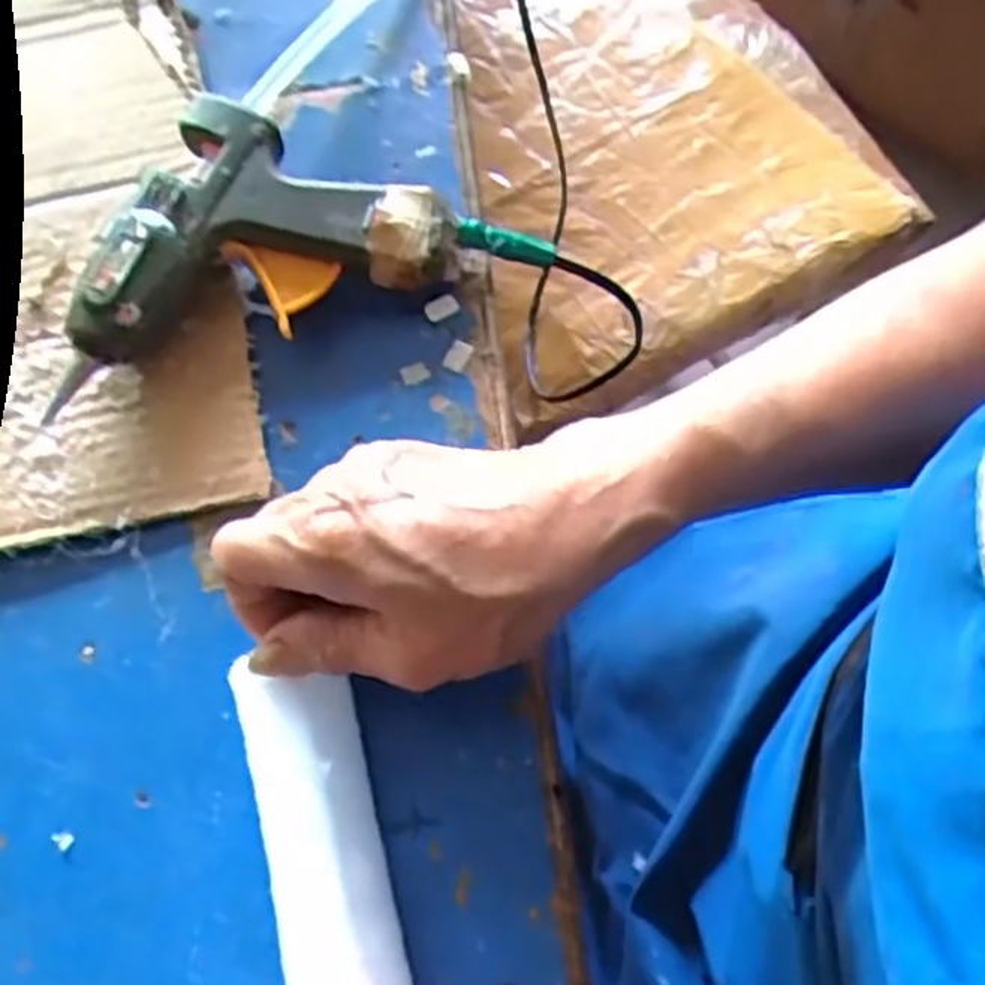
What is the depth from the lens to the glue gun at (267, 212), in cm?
35.3
